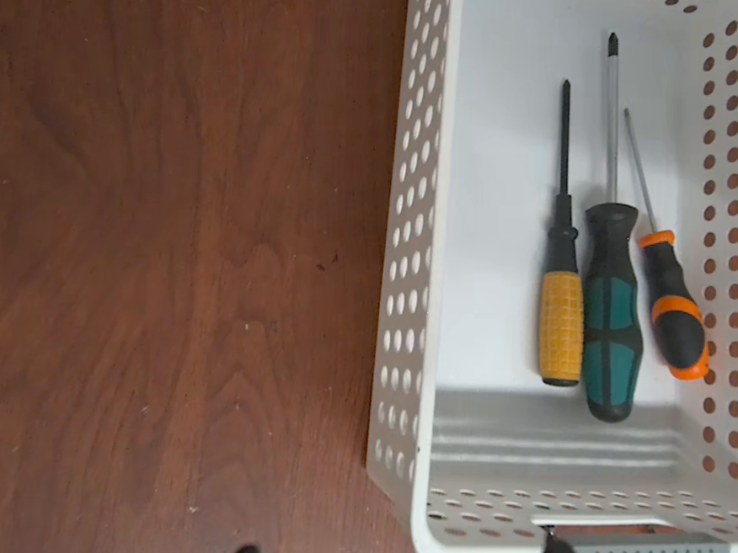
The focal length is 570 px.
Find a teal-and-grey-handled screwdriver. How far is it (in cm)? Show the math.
Location: (613, 340)
Edges: (611, 422), (615, 35)
Apparent size = sqrt((615 - 611)^2 + (422 - 35)^2) = 387 px
Actual size: about 20.7 cm
Distance from the camera = focal length * actual size / apparent size = 570 * 20.7 / 387 = 30.5 cm
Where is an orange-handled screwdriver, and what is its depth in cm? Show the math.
Location: (675, 312)
Edges: (629, 110), (690, 379)
Apparent size = sqrt((690 - 629)^2 + (379 - 110)^2) = 276 px
Actual size: about 15.2 cm
Distance from the camera = focal length * actual size / apparent size = 570 * 15.2 / 276 = 31.4 cm
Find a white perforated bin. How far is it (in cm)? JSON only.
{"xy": [495, 459], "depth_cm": 29.1}
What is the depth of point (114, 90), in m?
0.252
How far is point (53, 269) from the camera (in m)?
0.236
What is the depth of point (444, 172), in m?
0.209
